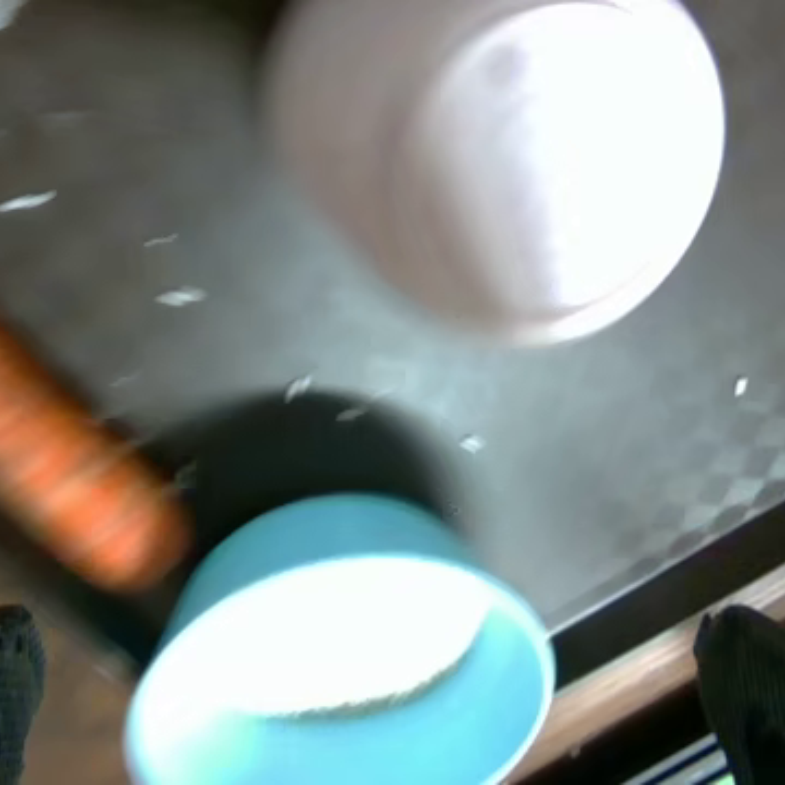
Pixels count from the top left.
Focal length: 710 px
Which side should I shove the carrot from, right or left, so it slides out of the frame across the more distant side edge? left
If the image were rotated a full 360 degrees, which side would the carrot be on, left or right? left
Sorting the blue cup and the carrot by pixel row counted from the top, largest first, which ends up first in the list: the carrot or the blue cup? the blue cup
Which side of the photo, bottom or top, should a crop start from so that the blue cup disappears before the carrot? bottom
